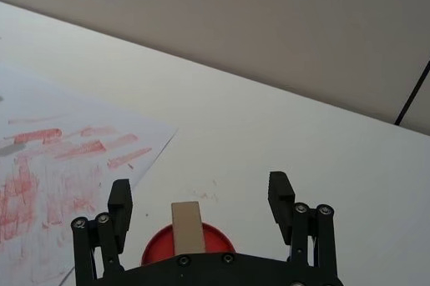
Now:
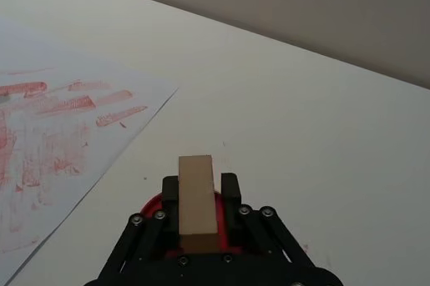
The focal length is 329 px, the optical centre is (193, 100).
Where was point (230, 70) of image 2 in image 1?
[221, 112]
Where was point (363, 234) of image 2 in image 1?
[338, 256]
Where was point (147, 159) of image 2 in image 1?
[153, 196]
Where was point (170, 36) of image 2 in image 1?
[168, 82]
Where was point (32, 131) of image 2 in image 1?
[52, 174]
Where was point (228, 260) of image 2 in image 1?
on the gripper
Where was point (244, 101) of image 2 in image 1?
[234, 141]
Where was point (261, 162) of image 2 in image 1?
[251, 195]
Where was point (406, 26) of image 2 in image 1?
[371, 70]
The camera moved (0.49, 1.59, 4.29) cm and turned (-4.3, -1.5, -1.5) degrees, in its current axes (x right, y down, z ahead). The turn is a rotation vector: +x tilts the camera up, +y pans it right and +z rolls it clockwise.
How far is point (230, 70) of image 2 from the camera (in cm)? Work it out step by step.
Match in image 1: (221, 112)
Lens distortion: small
Corrected for the turn = (221, 112) rotated by (4.3, 1.5, 1.5) degrees = (230, 88)
Disparity in y = 88 - 70 = 18 px
Pixels from centre = 88 - 100 = -12 px
Depth = (focal length * move down - pixels from centre * move ahead) / disparity = (329 * 1.59 - (-12) * 4.29) / 18 = (523.11 - (-51.48)) / 18 = 574.59 / 18 = 31.9 cm
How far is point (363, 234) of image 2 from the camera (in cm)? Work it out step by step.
Match in image 1: (338, 256)
Lens distortion: small
Corrected for the turn = (338, 256) rotated by (4.3, 1.5, 1.5) degrees = (340, 232)
Disparity in x = 340 - 363 = -23 px
Pixels from centre = 340 - 193 = 147 px
Depth = (focal length * move right - pixels from centre * move ahead) / disparity = (329 * 0.49 - 147 * 4.29) / (-23) = (161.21 - 630.63) / (-23) = -469.42 / (-23) = 20.4 cm
